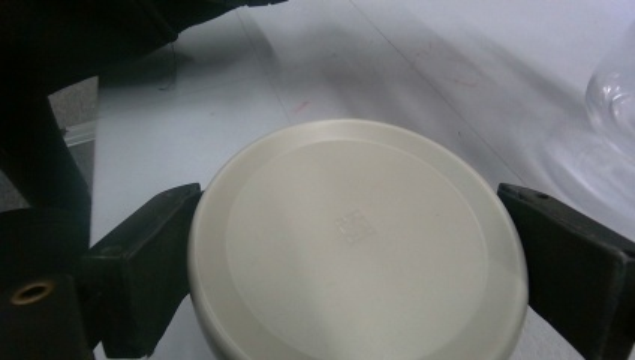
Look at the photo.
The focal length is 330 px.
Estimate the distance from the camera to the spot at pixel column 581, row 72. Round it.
I'd estimate 8 inches.
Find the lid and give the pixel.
column 352, row 240
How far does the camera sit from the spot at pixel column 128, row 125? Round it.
The camera is 7 inches from the spot at pixel column 128, row 125.
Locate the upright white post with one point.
I don't see an upright white post.
